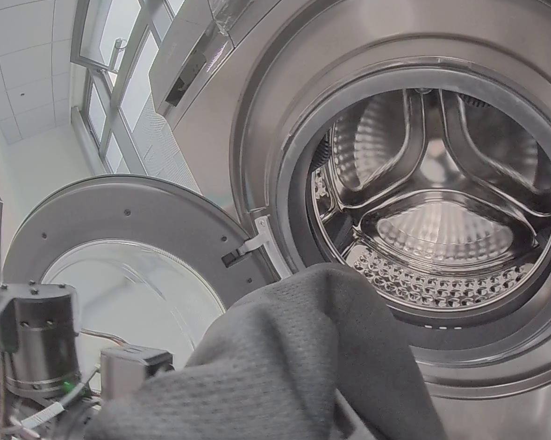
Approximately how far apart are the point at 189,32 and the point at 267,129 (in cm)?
15.9

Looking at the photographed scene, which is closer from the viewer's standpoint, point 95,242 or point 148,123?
point 95,242

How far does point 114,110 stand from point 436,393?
3.166 metres

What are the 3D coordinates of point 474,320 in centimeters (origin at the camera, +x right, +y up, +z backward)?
(24.1, -12.2, -23.0)

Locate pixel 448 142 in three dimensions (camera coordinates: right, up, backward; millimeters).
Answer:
(298, 134, -352)

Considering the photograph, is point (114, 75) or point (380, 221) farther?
point (114, 75)

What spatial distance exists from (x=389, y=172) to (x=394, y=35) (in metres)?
0.356

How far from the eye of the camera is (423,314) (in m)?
0.290

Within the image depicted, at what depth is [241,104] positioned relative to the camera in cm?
25.3

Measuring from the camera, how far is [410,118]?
385 millimetres

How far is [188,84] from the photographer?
287 mm

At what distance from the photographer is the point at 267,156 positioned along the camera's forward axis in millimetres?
274

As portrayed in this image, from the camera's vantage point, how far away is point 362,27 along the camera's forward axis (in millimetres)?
147

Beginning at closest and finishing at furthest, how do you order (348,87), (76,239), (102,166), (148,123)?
(348,87) < (76,239) < (148,123) < (102,166)

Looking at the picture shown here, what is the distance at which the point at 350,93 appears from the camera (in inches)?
6.93

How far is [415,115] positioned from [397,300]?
31.8cm

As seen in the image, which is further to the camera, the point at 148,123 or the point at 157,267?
the point at 148,123

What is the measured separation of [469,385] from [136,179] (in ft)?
1.628

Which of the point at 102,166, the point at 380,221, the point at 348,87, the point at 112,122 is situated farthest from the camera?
the point at 102,166

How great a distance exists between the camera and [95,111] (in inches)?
107.07

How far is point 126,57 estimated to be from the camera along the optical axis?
163.3 cm

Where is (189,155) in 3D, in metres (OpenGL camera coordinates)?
(-0.137, 0.103, -0.367)

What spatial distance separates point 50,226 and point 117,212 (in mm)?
100
